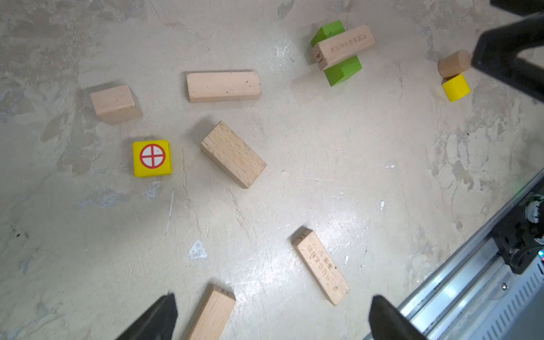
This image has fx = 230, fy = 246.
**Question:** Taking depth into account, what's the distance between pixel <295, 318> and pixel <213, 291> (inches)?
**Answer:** 3.8

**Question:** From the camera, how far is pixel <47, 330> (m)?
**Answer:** 0.191

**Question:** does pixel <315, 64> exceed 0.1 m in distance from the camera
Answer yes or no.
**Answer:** yes

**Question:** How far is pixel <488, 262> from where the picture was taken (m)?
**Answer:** 0.338

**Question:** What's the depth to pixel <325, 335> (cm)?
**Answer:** 25.8

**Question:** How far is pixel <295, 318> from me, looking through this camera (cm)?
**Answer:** 25.0

